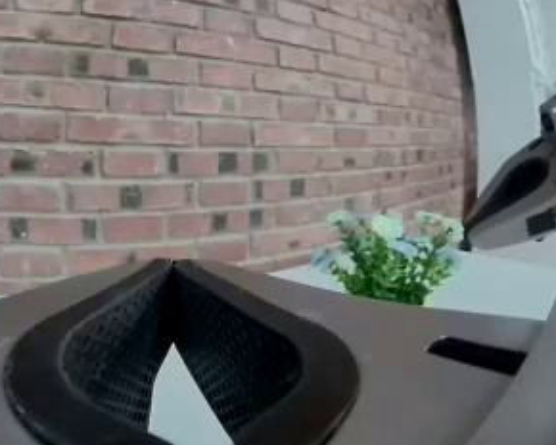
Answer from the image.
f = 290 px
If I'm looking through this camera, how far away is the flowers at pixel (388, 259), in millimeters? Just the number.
386

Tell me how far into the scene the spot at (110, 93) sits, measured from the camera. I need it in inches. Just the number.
15.2

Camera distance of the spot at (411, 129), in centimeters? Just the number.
92.6

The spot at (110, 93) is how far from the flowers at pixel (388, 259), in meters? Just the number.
0.474

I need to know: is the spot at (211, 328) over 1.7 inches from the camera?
yes

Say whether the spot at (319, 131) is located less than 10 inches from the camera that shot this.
no

